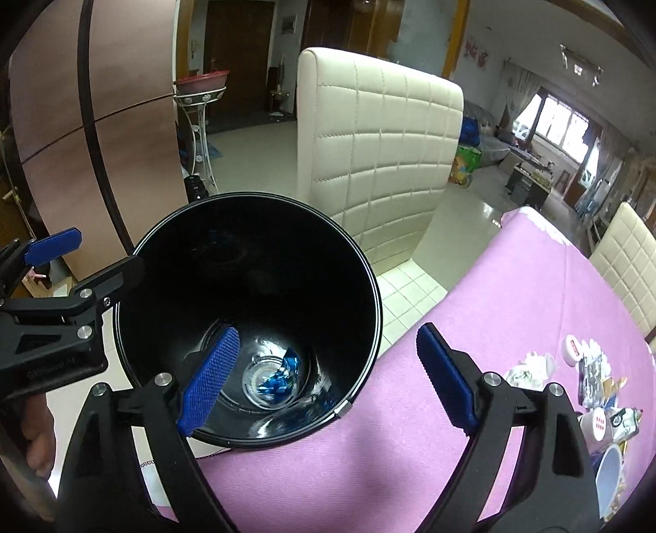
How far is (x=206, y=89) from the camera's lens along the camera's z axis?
1.005 meters

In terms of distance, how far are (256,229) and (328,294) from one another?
103 millimetres

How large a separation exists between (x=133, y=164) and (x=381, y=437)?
1.286 m

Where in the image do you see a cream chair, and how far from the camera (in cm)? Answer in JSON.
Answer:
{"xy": [381, 156], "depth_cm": 37.8}

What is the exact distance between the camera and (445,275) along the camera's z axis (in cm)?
140.2

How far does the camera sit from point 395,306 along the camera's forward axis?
599mm

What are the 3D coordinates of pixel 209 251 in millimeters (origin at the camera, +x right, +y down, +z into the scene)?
(-127, -13, 252)

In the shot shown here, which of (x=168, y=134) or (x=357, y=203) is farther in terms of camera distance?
(x=168, y=134)

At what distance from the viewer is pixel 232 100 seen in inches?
118.28

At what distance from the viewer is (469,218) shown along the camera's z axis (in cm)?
191.8

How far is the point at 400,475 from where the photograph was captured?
0.381 ft

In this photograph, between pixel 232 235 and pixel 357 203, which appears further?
pixel 357 203

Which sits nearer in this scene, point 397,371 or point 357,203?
point 397,371

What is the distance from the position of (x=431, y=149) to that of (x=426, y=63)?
8.031ft

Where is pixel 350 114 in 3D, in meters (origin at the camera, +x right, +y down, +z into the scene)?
(0.031, -0.197, 0.291)

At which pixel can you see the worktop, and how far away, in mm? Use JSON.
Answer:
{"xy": [513, 295], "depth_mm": 244}

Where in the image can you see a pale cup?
(609, 478)

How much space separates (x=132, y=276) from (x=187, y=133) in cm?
162.8

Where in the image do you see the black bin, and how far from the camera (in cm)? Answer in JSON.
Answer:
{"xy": [371, 287], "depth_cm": 20.4}

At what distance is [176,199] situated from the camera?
1114 millimetres

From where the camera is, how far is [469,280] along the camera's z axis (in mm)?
259

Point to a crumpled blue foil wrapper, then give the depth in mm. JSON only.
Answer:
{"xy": [283, 375], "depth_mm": 278}
